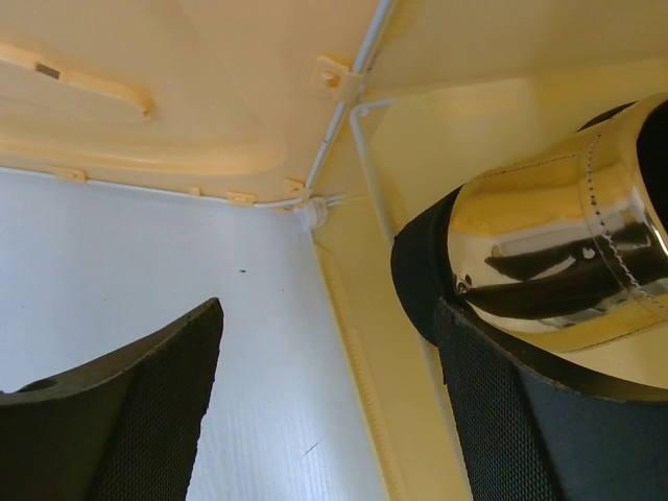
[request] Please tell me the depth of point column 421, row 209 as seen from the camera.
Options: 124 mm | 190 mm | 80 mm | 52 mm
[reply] 190 mm
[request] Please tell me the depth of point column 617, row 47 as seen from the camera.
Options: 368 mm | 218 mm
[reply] 218 mm
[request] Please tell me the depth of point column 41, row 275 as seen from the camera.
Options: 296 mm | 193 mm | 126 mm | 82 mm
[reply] 296 mm
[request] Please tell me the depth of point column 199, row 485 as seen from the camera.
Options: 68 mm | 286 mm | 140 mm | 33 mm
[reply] 286 mm
